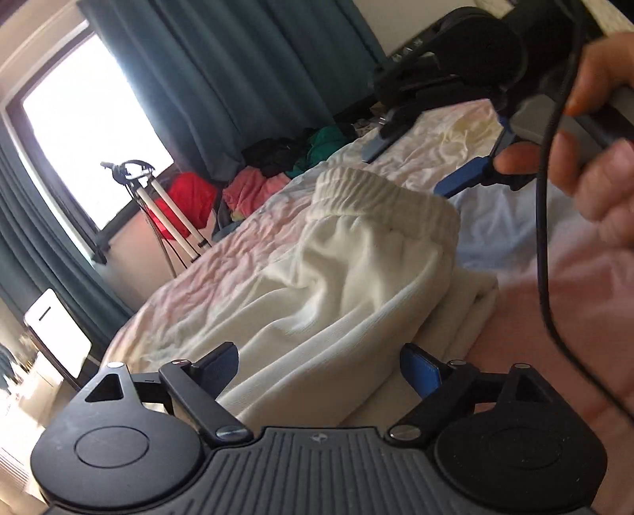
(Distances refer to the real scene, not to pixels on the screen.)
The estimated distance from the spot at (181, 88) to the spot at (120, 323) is 1.44 metres.
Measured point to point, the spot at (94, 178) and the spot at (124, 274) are 0.65 metres apart.
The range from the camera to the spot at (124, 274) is 1.54 metres.
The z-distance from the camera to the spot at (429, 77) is 0.12 metres.
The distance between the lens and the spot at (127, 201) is 1.50 metres.
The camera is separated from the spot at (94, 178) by 1.38 metres.
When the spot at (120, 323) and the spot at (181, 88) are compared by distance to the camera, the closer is the spot at (181, 88).
